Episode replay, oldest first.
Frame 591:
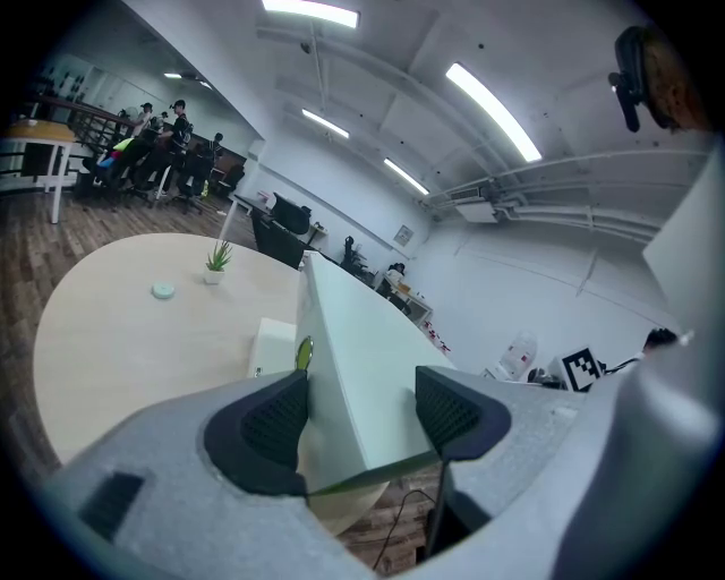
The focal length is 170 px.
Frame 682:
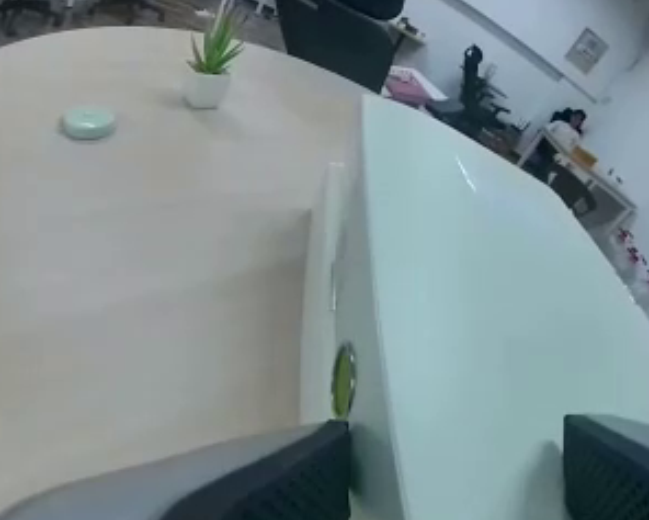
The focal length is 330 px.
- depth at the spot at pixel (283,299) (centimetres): 25.5
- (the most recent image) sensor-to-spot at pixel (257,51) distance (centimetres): 68.7
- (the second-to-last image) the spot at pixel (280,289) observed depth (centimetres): 62.5
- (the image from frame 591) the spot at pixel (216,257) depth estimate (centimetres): 37.8
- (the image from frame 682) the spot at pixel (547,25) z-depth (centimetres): 316.9
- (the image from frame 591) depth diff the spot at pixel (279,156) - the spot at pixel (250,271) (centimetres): 337.3
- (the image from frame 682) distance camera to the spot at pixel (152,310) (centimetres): 21.5
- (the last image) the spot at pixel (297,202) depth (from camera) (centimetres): 34.6
